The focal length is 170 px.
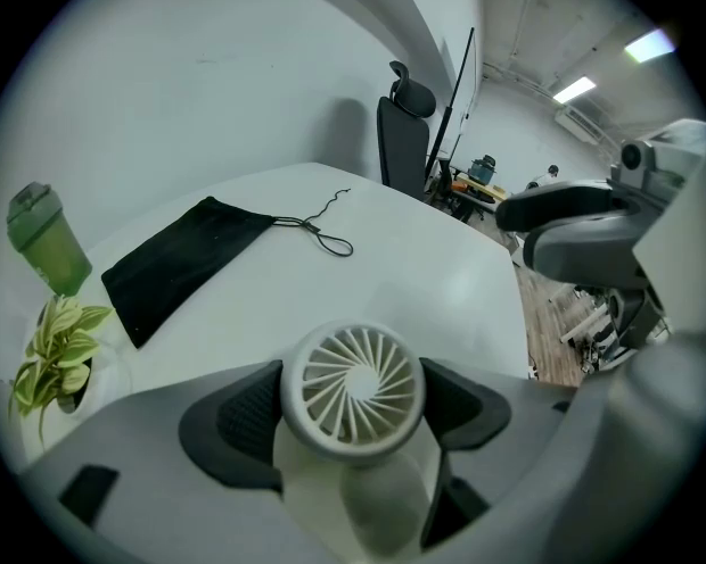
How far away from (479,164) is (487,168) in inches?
3.81

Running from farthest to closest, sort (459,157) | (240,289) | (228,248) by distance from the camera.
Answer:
(459,157)
(228,248)
(240,289)

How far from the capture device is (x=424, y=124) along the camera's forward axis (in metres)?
0.611

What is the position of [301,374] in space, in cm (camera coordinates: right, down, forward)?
(-2.6, 4.7, 7.9)

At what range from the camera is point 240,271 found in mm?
150

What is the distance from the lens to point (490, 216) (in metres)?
3.261

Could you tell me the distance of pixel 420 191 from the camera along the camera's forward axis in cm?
80.6

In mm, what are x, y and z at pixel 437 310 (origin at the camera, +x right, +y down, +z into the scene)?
(85, 29, 161)

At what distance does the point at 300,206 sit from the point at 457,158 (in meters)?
4.678

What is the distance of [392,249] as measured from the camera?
0.216 m

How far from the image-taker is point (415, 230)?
0.873ft

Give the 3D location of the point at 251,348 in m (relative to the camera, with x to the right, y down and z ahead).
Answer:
(-0.072, 0.048, 0.108)

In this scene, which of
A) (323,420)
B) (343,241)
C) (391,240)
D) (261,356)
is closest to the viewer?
(323,420)

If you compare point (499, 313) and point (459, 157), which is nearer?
point (499, 313)

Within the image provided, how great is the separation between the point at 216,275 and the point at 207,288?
0.054 feet

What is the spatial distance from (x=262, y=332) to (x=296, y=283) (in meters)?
0.054

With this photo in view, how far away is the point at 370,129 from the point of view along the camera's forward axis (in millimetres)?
708

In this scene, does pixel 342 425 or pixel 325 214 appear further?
pixel 325 214

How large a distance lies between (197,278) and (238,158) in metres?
0.418

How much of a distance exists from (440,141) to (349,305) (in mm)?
1153

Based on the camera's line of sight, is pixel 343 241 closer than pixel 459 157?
Yes

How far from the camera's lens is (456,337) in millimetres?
143

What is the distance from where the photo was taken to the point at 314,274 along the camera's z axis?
0.165 metres
